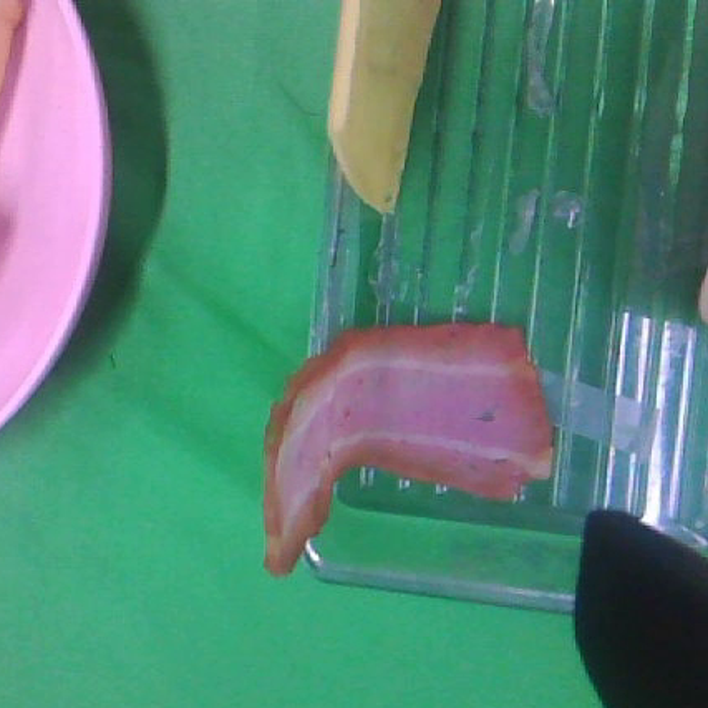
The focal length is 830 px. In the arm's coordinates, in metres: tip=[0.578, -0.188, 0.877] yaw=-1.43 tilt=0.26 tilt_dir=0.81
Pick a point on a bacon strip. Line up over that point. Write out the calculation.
Bacon strip: at (440, 405)
Going straight down, the gripper lands at: (293, 476)
Offset right in the picture ≈ 0.036 m
Offset up in the picture ≈ 0.003 m
Picture right, in the arm's axes = (cos(yaw), sin(yaw)) = (cos(-1.43), sin(-1.43)) = (0.140, -0.990)
Picture up, in the arm's axes = (-sin(yaw), cos(yaw)) = (0.990, 0.140)
Move = offset right · picture right + offset up · picture up = 0.036 · (0.140, -0.990) + 0.003 · (0.990, 0.140) = (0.008, -0.035) m
New position = tip + move = (0.578, -0.188) + (0.008, -0.035) = (0.586, -0.223) m
Distance to move = √(0.008² + (-0.035)²) = 0.036 m
Already lined up (within 0.02 m)? 0.036 ≥ 0.02, so no
